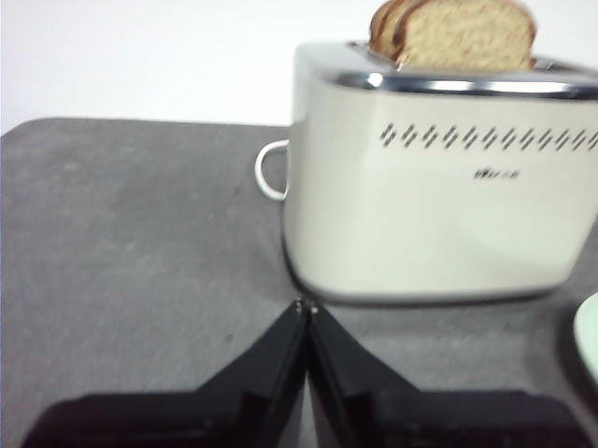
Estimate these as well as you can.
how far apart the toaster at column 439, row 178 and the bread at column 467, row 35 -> Around 98 millimetres.
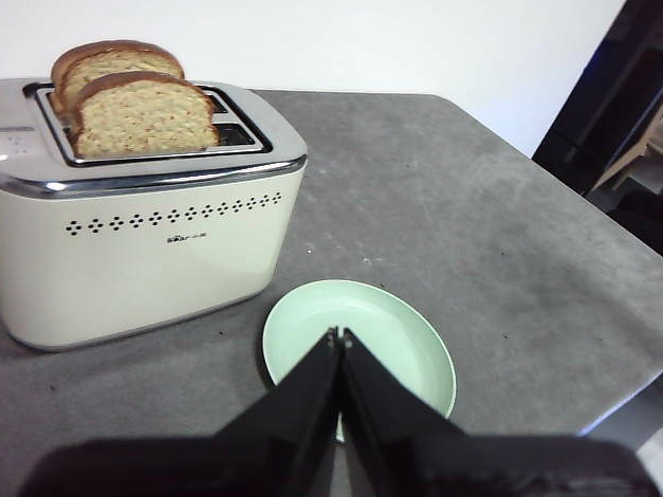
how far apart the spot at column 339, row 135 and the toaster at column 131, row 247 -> Around 591 millimetres.
